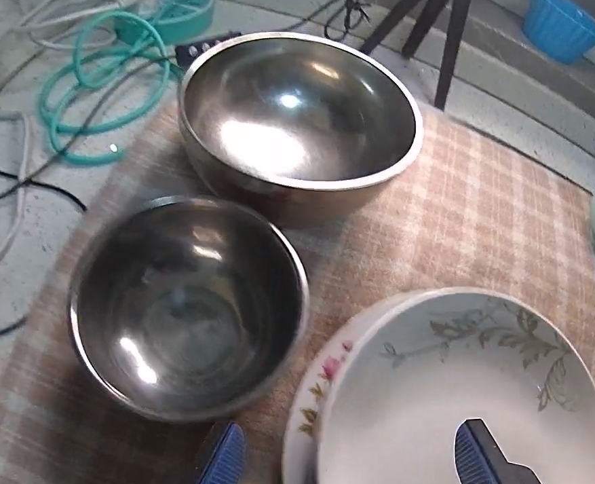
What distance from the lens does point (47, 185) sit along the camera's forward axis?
29.6 cm

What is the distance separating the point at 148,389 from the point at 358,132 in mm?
204

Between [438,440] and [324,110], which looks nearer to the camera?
[438,440]

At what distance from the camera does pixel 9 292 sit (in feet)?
0.810

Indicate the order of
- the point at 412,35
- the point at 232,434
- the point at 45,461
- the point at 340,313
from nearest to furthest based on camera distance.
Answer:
the point at 232,434
the point at 45,461
the point at 340,313
the point at 412,35

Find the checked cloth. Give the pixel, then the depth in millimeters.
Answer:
(493, 220), 319 millimeters

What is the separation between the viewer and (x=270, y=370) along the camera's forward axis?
17.7cm

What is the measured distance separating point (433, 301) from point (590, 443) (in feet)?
0.452

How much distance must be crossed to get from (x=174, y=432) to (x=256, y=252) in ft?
0.346

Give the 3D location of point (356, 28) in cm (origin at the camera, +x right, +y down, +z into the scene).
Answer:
(6.5, -27.4, 48.0)

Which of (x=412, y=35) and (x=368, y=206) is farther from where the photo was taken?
(x=412, y=35)

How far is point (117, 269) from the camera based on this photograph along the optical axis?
0.196 m

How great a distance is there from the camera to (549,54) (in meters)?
0.432

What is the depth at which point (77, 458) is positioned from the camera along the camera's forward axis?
0.182 meters

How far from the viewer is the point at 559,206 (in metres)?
0.353

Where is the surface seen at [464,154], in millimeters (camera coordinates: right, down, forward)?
(148, -84, 355)

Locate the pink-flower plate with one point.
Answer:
(313, 389)

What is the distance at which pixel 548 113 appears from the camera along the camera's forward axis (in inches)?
18.57

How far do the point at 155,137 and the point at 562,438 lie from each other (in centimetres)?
34.4
